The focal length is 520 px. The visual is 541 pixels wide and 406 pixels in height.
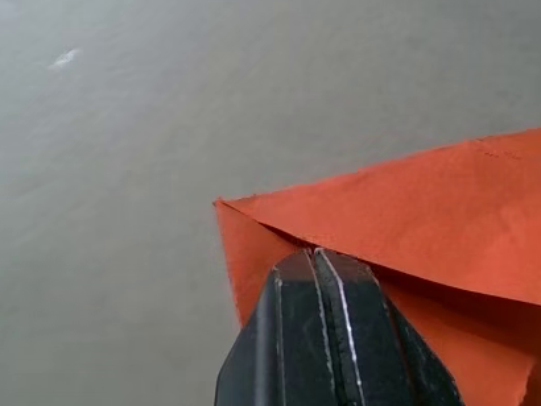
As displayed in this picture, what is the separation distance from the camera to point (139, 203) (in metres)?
0.116

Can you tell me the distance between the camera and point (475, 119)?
14.1 centimetres

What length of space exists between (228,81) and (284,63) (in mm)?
18

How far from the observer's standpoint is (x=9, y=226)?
111 millimetres

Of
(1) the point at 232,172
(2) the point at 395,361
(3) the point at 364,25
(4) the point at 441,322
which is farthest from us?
(3) the point at 364,25

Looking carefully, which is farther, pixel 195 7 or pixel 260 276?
pixel 195 7

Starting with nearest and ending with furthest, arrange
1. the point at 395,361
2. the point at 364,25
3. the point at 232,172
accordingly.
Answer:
the point at 395,361
the point at 232,172
the point at 364,25

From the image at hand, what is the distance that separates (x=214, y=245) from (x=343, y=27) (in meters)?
0.095

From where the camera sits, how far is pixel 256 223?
112mm

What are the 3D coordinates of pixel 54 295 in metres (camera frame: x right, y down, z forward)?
(-0.042, 0.018, 0.100)

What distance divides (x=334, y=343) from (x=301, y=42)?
0.388ft

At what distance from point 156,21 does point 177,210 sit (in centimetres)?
7.9

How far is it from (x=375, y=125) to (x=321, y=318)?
81 millimetres

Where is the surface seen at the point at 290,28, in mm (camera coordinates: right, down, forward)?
(7, -55, 167)

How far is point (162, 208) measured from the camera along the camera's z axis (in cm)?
11.5

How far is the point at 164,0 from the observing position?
0.175m

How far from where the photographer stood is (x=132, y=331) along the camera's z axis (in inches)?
3.76

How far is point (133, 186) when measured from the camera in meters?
0.119

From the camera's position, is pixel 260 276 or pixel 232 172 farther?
pixel 232 172

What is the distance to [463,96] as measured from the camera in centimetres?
14.7

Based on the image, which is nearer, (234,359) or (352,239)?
(234,359)

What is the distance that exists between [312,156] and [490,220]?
4.4 centimetres

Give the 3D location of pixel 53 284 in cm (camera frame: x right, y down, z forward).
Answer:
(-4.3, 1.6, 10.2)
